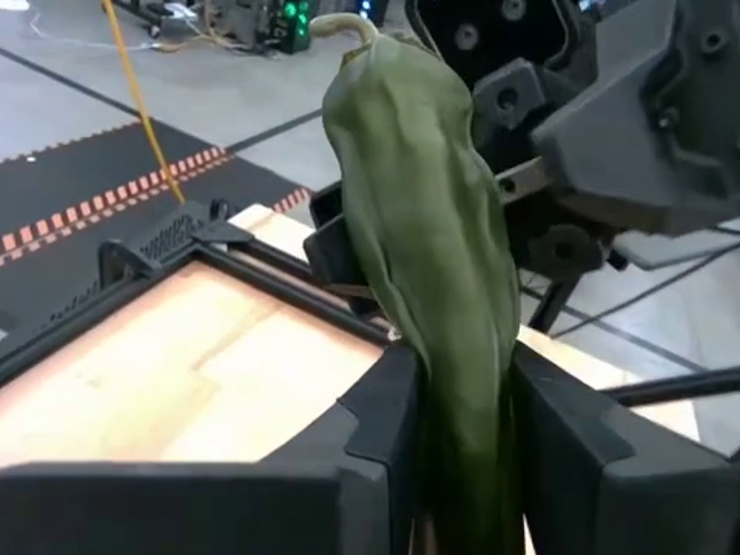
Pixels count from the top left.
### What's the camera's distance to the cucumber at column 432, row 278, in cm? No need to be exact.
9 cm

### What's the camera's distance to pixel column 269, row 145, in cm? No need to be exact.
307 cm

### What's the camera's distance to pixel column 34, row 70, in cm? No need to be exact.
304 cm

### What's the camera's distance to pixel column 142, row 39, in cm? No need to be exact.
401 cm

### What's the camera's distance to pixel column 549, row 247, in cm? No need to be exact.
17 cm

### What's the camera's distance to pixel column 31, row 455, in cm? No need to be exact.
44 cm

